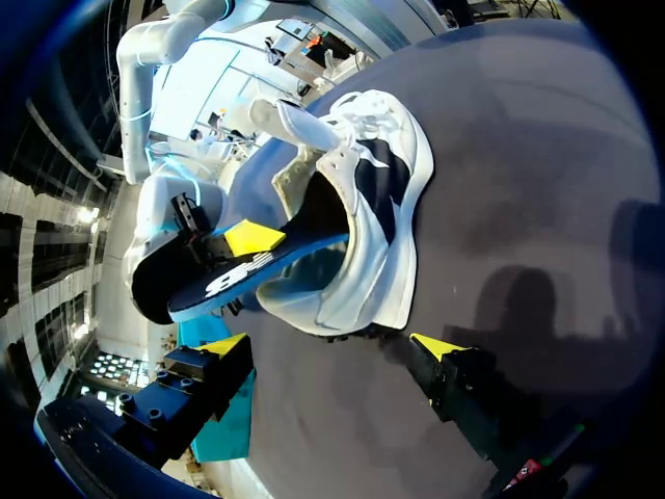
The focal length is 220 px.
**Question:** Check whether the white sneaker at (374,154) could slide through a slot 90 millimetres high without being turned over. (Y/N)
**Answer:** N.

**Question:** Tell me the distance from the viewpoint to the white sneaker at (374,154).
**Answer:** Close to 173 millimetres.

